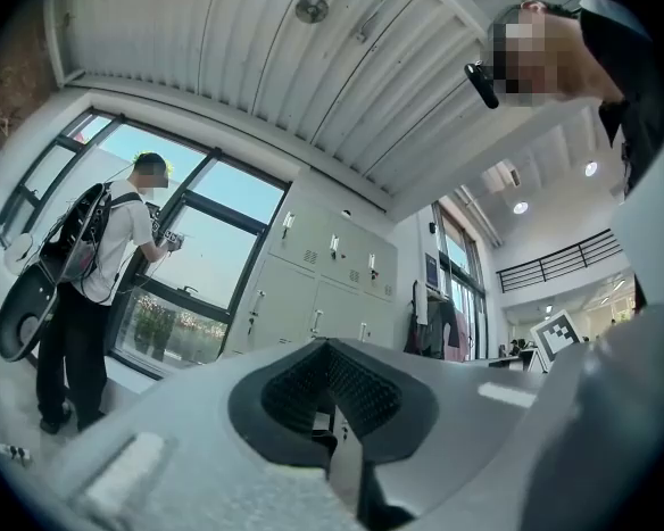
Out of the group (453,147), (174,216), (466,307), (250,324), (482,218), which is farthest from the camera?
(482,218)

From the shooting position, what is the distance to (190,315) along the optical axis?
1.043 metres

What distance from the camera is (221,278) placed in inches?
48.28

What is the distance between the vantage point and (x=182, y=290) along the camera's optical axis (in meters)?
1.047

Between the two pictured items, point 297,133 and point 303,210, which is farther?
point 297,133

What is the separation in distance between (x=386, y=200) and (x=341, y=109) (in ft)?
3.871

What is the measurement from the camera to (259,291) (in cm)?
68.9

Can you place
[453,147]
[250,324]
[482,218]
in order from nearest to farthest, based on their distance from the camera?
[250,324], [453,147], [482,218]

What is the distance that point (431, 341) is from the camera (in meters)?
1.443

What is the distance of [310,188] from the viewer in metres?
1.600

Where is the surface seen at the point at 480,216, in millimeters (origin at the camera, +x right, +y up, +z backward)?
(4765, 1483, -4408)

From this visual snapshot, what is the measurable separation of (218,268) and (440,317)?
2054 mm

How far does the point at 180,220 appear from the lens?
1132mm

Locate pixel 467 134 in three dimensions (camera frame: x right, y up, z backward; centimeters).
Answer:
(129.7, 119.8, -110.8)

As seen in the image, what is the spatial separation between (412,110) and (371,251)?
1.340 meters

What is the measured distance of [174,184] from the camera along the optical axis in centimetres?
115.6

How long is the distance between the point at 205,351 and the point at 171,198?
4.244ft

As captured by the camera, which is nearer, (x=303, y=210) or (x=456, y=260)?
(x=303, y=210)

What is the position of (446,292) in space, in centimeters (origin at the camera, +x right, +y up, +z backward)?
(229.0, -57.1, -310.8)

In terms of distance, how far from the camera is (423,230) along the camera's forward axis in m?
2.525

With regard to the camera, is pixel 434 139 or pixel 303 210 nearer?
pixel 303 210

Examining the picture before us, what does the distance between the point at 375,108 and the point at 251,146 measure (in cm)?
123.2

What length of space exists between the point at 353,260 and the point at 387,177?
1.425m
